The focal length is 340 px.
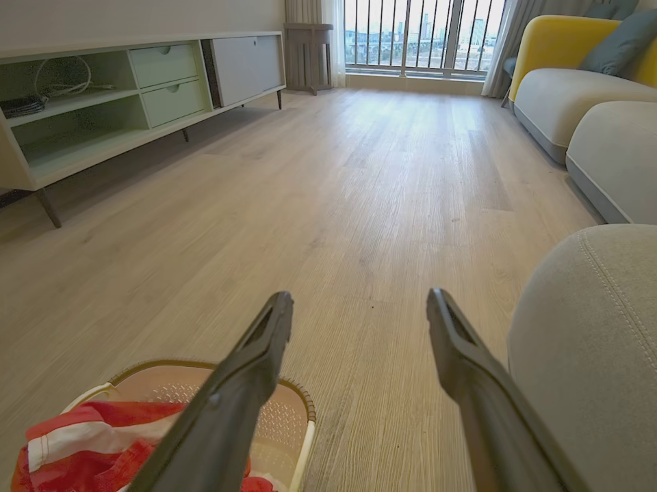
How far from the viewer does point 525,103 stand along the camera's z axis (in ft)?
7.04

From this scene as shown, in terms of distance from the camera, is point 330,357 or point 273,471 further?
point 330,357

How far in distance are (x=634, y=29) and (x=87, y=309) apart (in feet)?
9.88

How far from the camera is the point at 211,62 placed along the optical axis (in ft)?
5.91

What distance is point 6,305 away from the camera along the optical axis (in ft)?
2.91

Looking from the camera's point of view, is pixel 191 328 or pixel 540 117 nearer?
pixel 191 328

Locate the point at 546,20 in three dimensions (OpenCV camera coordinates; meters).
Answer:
(1.565, -1.631, 2.277)

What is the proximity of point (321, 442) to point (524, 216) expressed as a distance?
1.05 metres

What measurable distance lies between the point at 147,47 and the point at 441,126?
1.76m

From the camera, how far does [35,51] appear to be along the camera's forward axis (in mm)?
996

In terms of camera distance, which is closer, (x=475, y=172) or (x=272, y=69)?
(x=475, y=172)

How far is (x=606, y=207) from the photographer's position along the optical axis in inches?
41.85

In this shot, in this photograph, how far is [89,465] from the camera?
424mm

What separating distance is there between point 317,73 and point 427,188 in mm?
2614

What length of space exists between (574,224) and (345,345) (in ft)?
3.16

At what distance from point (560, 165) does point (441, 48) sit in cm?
265.2

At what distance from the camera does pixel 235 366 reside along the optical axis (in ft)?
0.28

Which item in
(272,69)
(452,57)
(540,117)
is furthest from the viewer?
(452,57)

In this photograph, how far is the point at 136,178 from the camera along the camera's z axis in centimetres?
157.9

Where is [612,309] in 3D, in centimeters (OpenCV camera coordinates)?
(29.1, 6.5, 32.1)

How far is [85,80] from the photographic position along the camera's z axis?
135.3 cm

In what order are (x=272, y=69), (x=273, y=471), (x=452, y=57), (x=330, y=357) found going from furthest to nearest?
(x=452, y=57) > (x=272, y=69) > (x=330, y=357) > (x=273, y=471)

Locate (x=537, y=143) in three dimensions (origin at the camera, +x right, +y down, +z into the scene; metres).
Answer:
(1.274, -0.626, 1.961)
